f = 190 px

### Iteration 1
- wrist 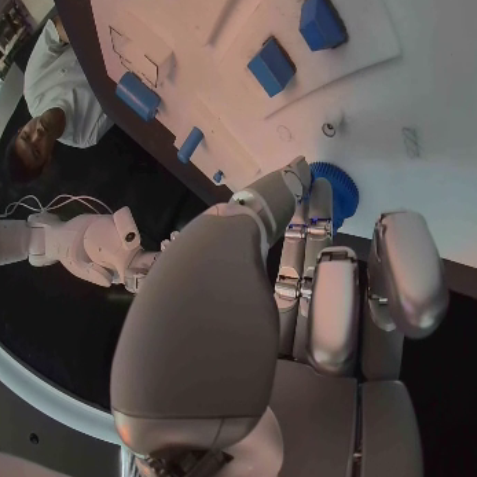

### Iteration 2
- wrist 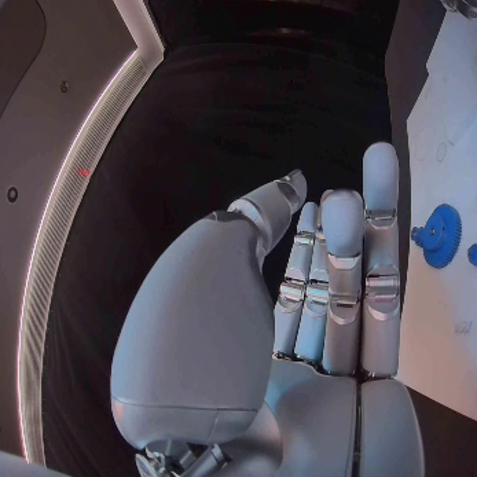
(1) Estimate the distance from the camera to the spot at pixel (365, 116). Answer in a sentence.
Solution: The z-distance from the camera to the spot at pixel (365, 116) is 23.8 in.
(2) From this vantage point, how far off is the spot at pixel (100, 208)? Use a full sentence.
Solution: The distance between the camera and the spot at pixel (100, 208) comes out to 38.8 in.
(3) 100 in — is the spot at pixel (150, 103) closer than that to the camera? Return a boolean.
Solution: True
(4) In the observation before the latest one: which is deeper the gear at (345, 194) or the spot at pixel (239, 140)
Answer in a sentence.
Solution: Comparing the spot at pixel (239, 140) and the gear at (345, 194), the more distant object is the spot at pixel (239, 140).
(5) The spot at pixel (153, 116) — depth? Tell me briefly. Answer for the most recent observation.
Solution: The depth of the spot at pixel (153, 116) is 42.0 in.
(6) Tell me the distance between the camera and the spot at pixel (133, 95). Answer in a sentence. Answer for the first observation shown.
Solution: The distance between the lens and the spot at pixel (133, 95) is 7.9 in.
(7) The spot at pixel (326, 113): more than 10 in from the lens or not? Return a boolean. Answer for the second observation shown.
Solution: True
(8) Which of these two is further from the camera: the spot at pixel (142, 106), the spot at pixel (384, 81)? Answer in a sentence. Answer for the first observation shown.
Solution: Out of the spot at pixel (142, 106) and the spot at pixel (384, 81), the one further from the camera is the spot at pixel (142, 106).
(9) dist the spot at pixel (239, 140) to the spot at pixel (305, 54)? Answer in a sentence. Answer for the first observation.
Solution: The vector from the spot at pixel (239, 140) to the spot at pixel (305, 54) has a length of 5.2 in.
